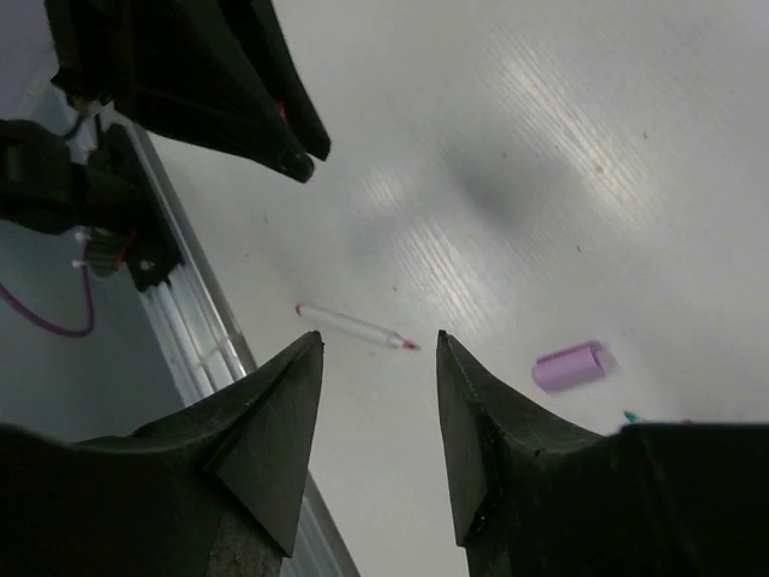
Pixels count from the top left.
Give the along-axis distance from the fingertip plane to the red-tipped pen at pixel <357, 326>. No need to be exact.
5 inches

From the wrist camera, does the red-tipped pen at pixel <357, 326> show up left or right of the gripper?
Left

